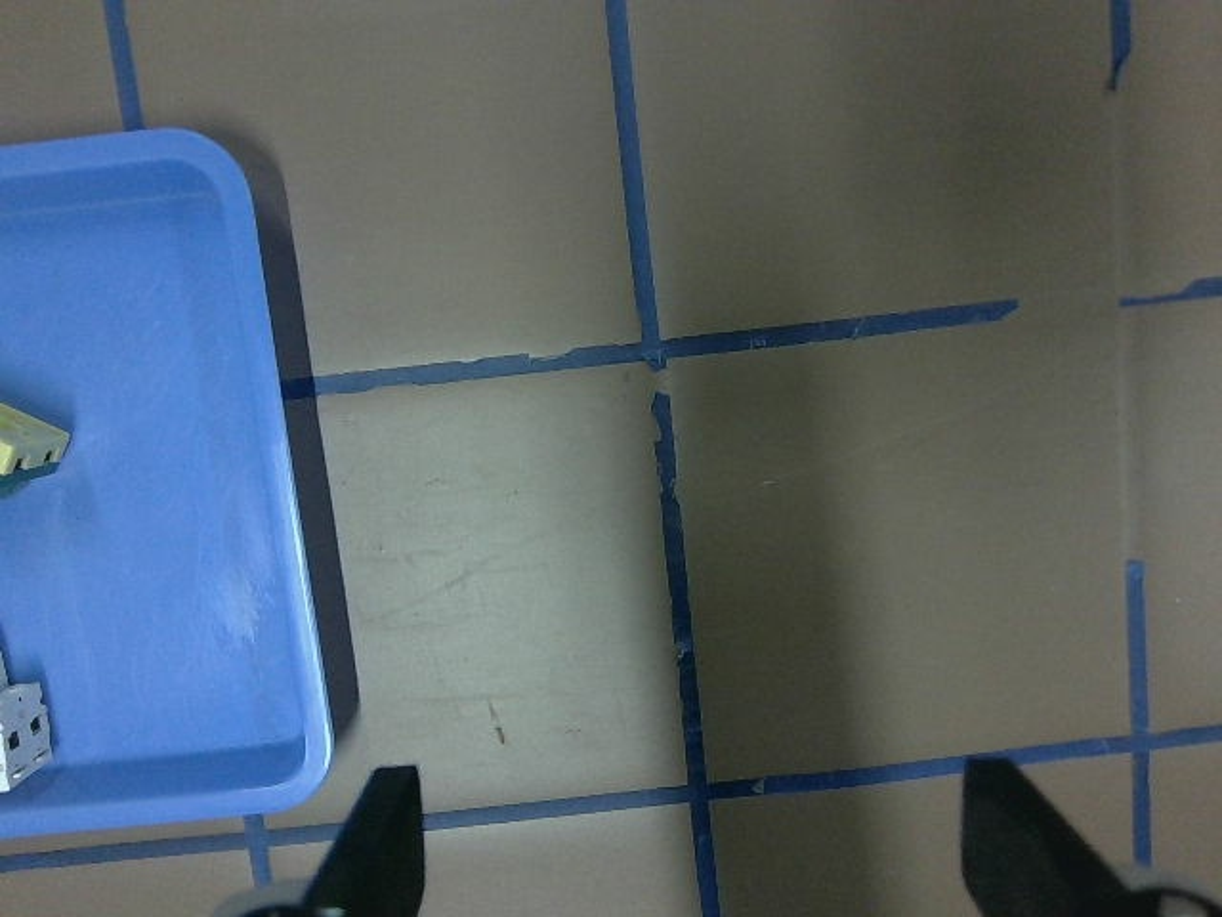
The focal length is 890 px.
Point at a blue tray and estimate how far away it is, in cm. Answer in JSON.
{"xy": [159, 612], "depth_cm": 45.8}
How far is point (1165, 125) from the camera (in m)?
0.434
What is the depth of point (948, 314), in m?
0.445
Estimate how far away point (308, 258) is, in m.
0.436
